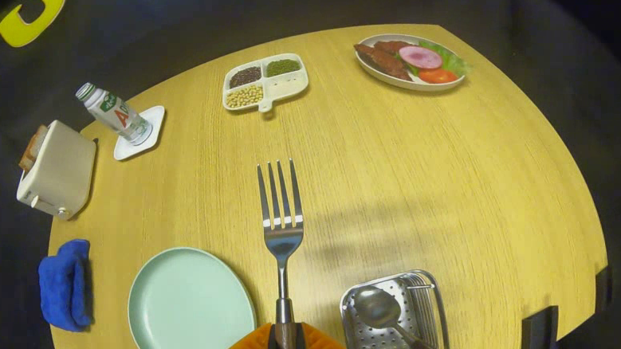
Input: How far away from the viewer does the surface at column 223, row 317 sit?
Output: 25.1 cm
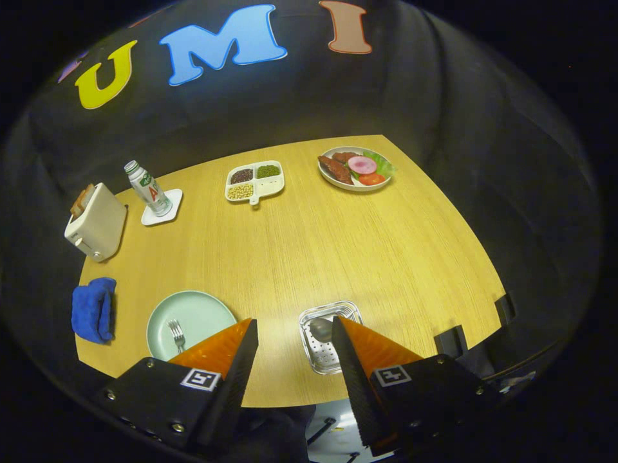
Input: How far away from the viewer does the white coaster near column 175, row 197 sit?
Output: 53.2 cm
